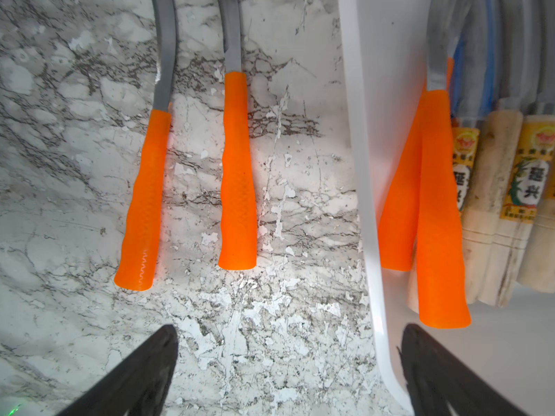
Question: Up or down: which image direction moves the gripper away from the white storage box located at (539, 347)?
Answer: up

Question: To get the white storage box located at (539, 347) to the smooth tapered orange handle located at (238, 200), which way does it have to go in the frame: down or up?
Answer: up

Question: The white storage box located at (539, 347) is the target. Which way does the smooth tapered orange handle have to move in the image to reach it, right or left?
Answer: right

Question: After the gripper moves 7 centimeters in its pointing direction, are the fingertips short of the point level with the smooth tapered orange handle? Answer yes or no.
Answer: yes

